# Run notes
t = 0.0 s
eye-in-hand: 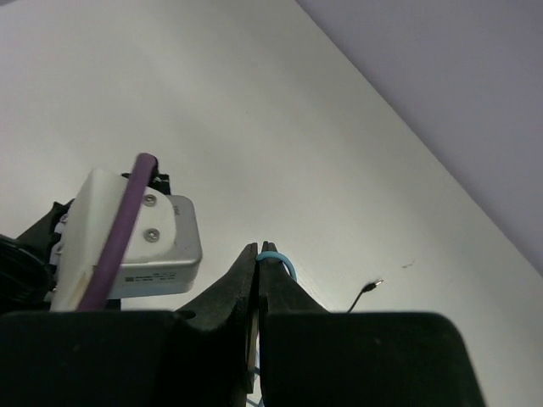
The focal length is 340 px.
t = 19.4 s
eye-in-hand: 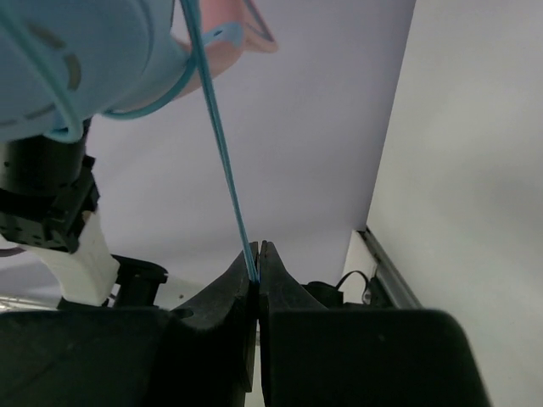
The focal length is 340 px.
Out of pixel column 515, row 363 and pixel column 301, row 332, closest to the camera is pixel column 301, row 332.
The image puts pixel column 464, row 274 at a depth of 32.4 cm.
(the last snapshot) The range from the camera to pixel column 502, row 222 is 28.0 cm.
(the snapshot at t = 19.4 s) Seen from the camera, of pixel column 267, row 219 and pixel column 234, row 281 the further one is pixel column 267, row 219.
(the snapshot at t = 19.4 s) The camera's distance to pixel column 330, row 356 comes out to 3.0 cm.
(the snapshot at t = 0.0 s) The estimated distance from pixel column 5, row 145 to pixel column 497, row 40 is 60.8 cm.
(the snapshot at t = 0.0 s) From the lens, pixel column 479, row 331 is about 51.4 cm away.
